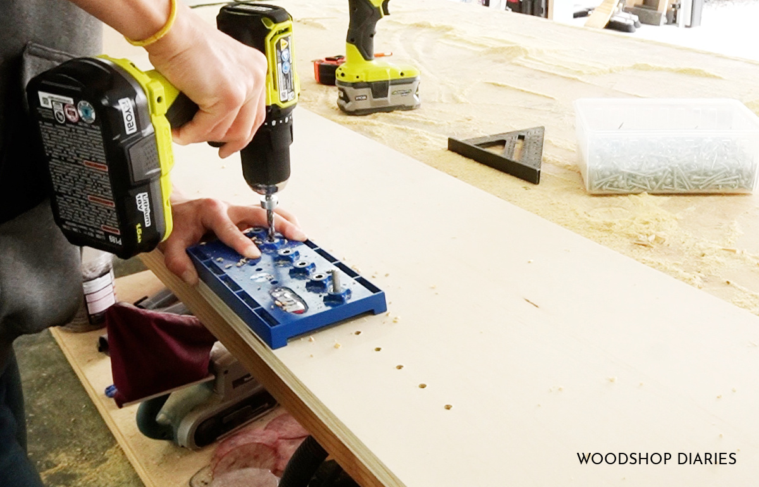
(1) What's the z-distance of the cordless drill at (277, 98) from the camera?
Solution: I'd say 31.9 inches.
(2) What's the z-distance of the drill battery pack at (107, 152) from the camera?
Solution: I'd say 28.2 inches.
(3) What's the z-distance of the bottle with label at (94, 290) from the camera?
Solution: I'd say 50.8 inches.
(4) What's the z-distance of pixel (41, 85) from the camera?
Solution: I'd say 28.1 inches.
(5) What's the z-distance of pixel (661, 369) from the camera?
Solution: I'd say 28.5 inches.
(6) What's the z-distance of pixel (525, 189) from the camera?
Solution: I'd say 38.4 inches.
